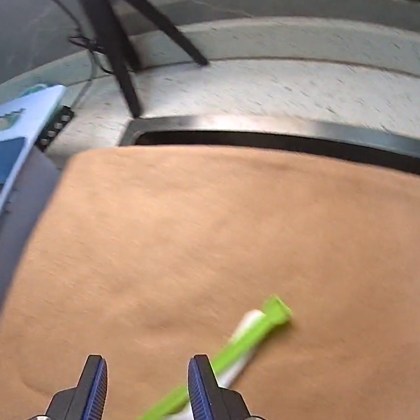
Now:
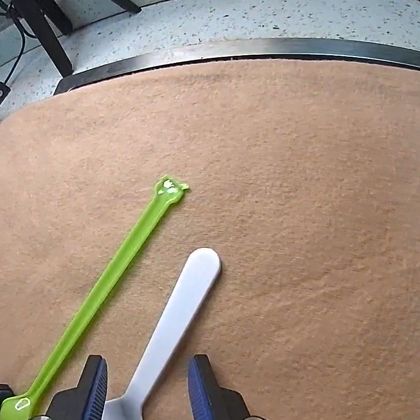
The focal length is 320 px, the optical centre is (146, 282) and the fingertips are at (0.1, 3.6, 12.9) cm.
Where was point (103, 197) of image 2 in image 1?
[179, 254]
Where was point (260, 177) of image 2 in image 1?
[306, 262]
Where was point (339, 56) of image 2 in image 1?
[379, 150]
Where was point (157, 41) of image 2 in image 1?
[225, 103]
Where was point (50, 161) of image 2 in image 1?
[130, 209]
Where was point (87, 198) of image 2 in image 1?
[165, 251]
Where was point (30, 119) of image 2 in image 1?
[110, 163]
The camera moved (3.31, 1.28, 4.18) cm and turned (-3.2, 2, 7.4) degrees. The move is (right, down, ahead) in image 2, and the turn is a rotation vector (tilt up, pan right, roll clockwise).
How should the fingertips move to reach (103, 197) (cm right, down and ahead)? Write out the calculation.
In image 1: (179, 254)
Lens distortion: small
Corrected for the turn = (179, 254) rotated by (3.2, -2, -7.4) degrees = (163, 233)
Shift in x = 163 - 103 = 60 px
Pixels from centre = 163 - 146 = 17 px
Depth = (focal length * move right - pixels from centre * move ahead) / shift = (320 * 3.31 - 17 * 4.18) / 60 = (1059.2 - 71.06) / 60 = 988.14 / 60 = 16.5 cm
Right of the camera = (x - centre x) * depth / focal length = (103 - 146) * 16.5 / 320 = -2.2 cm
Down from the camera = (y - centre y) * depth / focal length = (197 - 282) * 16.5 / 320 = -4.4 cm
Offset = (right, down, depth) - fingertips = (-2.2, -4.4, 16.5) - (0.1, 3.6, 12.9) = (-2.3, -8.0, 3.6) cm
If I closed now, would that point be between the fingertips? no
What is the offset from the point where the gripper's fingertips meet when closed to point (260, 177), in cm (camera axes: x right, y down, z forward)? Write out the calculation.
In image 1: (306, 262)
Lens distortion: too large to triangulate
Depth by eye ≈ 12.3 cm
Right of the camera ≈ 4.8 cm
Down from the camera ≈ -4.4 cm
Offset = (right, down, depth) - fingertips = (4.8, -4.4, 12.3) - (0.1, 3.6, 12.9) = (4.7, -8.0, -0.6) cm
If I closed now, would that point be between the fingertips? no
